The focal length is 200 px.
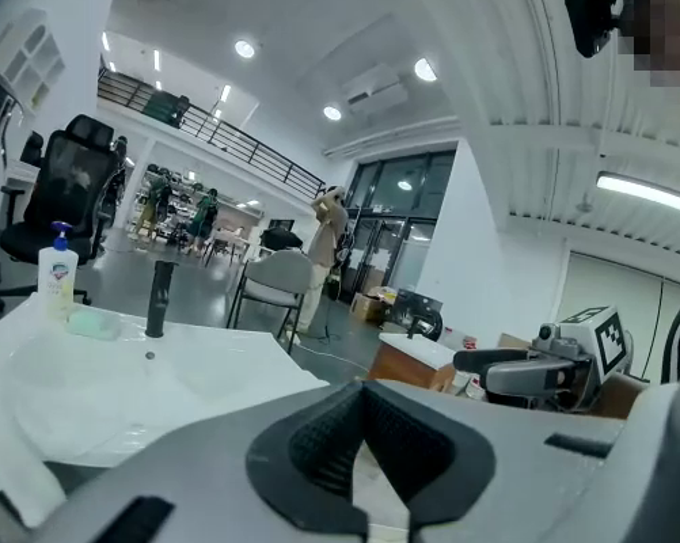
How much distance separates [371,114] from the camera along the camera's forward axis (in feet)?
17.169

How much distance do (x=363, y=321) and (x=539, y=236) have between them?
11.284 ft

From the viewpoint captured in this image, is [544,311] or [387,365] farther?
[544,311]

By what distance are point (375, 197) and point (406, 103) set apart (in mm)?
2752

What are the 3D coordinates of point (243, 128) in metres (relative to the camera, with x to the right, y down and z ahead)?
(-2.992, -4.349, 5.322)

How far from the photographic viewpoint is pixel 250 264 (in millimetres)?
1364

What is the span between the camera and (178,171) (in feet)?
16.587

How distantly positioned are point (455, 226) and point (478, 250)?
2.258ft

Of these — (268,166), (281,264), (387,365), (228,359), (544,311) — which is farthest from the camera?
(268,166)

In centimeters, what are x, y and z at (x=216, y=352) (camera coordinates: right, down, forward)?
(-31.9, 20.3, 46.9)

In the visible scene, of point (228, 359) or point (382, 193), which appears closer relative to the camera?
point (228, 359)

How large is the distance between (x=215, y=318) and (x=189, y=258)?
9.983 feet

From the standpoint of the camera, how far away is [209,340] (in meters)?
0.503

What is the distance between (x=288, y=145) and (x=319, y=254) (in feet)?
19.778

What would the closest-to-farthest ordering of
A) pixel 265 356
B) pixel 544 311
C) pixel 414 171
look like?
1. pixel 265 356
2. pixel 544 311
3. pixel 414 171

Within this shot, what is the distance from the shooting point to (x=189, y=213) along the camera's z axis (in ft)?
15.724

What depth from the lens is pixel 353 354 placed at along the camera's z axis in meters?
2.045

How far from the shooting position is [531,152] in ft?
4.825

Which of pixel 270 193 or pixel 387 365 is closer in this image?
pixel 387 365

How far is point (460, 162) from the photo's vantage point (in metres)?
3.707

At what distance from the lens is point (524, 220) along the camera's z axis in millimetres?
2632

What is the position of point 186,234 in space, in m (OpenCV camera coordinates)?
(-3.843, -0.945, 4.539)

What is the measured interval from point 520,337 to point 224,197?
29.536 feet
